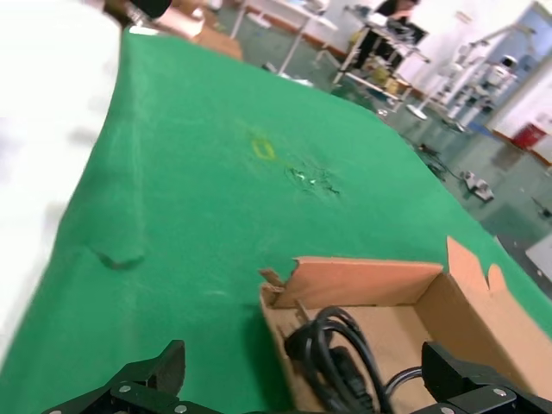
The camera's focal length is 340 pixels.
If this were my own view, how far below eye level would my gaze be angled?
About 34 degrees.
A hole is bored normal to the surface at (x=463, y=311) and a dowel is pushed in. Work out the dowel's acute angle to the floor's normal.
About 82 degrees.
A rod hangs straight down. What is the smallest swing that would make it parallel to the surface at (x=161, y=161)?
About 90 degrees.
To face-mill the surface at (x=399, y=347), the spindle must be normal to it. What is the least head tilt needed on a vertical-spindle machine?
About 1 degree.
